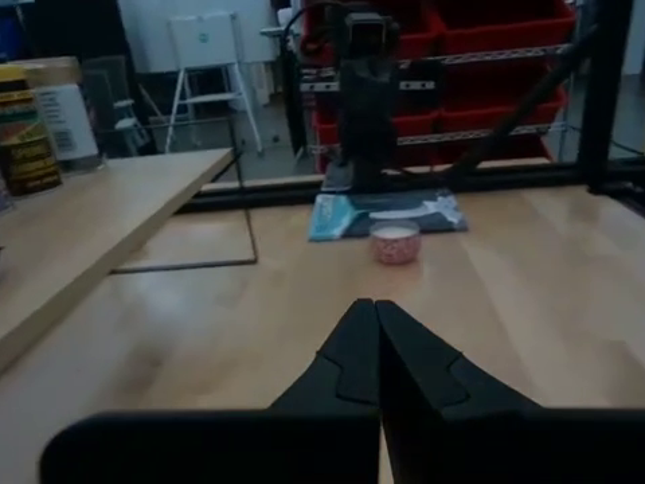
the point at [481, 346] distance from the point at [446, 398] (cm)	33
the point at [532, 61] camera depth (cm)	194
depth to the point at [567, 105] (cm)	193
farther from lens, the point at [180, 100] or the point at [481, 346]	point at [180, 100]
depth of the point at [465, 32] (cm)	182
